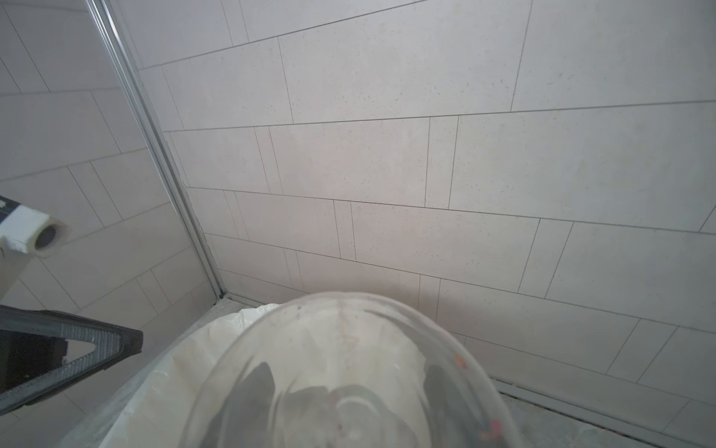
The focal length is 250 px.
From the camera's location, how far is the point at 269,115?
452 millimetres

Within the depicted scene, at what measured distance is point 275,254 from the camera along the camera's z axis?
628mm

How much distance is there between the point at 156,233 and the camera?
0.645 meters

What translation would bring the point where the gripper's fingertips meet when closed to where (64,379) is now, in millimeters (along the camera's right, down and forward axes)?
(-211, 47, 90)

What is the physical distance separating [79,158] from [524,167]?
802 millimetres

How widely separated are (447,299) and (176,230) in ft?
2.301

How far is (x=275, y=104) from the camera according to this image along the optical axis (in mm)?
437

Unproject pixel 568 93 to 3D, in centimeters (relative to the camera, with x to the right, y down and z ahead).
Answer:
(25.0, -15.2, 28.3)

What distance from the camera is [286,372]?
0.609 feet

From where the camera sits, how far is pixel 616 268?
35.3 centimetres

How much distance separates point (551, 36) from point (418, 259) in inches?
12.75

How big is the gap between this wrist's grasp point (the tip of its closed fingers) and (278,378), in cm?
11.2

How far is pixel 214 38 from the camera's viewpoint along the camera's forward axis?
0.427 m

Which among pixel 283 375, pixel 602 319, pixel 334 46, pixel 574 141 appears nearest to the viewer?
pixel 283 375

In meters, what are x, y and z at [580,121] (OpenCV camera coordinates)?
(0.271, -0.126, 0.292)

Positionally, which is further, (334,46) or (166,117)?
(166,117)

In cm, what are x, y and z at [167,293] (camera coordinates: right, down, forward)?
(-49.0, 14.1, 68.5)

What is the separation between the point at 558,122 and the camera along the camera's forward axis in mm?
299

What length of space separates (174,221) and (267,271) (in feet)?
0.930

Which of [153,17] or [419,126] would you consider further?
[153,17]

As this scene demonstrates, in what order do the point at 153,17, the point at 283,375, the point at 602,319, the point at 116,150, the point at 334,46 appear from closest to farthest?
the point at 283,375 < the point at 334,46 < the point at 602,319 < the point at 153,17 < the point at 116,150

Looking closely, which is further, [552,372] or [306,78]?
[552,372]

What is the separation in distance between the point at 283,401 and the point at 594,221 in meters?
0.438

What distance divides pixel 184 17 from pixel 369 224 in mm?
465

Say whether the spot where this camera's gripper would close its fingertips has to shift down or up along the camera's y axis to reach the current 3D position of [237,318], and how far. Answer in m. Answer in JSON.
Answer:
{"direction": "down", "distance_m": 0.035}

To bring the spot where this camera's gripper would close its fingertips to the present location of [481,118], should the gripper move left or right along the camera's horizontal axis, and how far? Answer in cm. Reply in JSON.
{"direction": "right", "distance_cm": 17.4}

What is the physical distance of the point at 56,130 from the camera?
1.567ft
